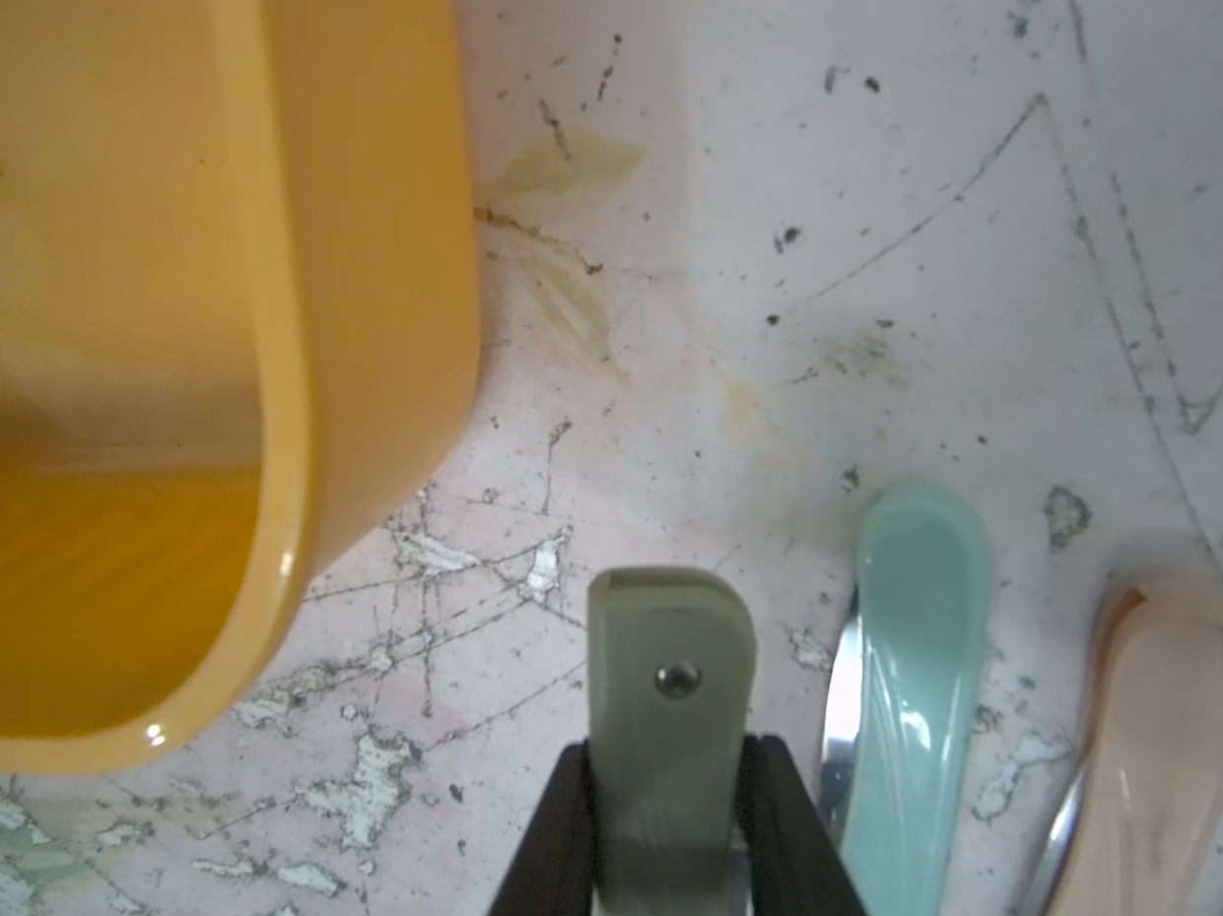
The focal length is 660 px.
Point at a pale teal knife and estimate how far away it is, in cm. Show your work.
Position in the image: (914, 641)
Opposite edges: (824, 721), (968, 746)
Apparent size = sqrt((968 - 824)^2 + (746 - 721)^2) = 146 px
Real size ≈ 2.6 cm
Depth = focal length * real size / apparent size = 660 * 2.6 / 146 = 11.8 cm
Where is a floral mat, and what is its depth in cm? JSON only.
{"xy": [1056, 131], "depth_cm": 10.6}
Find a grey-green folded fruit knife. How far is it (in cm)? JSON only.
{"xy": [667, 641], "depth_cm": 8.5}
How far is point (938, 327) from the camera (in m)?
0.115
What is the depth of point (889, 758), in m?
0.127
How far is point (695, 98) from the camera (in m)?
0.117
